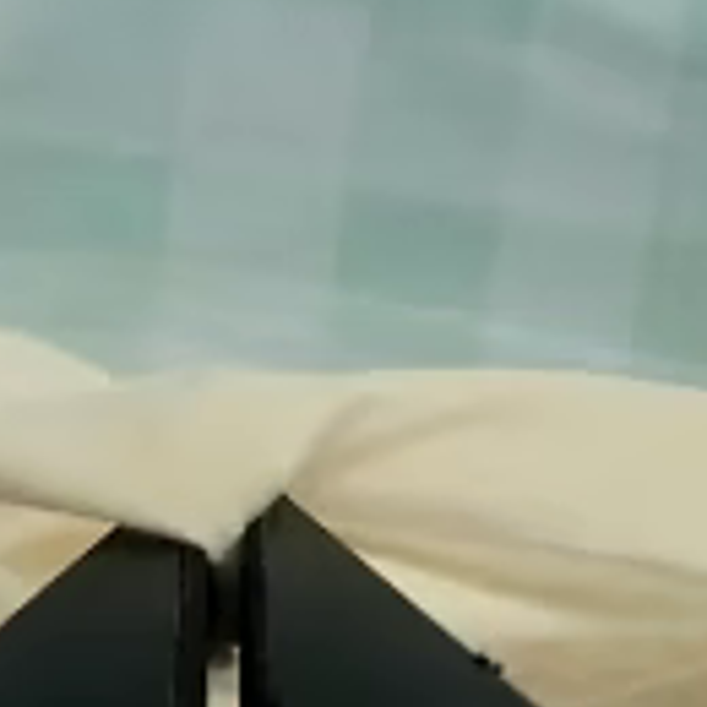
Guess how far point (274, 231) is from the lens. roughly 28.5 cm
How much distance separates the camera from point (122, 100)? roughly 27.0 cm
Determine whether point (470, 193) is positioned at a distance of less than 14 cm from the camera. no
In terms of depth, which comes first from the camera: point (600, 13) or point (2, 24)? point (2, 24)
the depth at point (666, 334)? roughly 32.2 cm
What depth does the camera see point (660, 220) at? roughly 31.8 cm
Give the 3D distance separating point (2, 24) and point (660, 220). roughly 15.9 cm
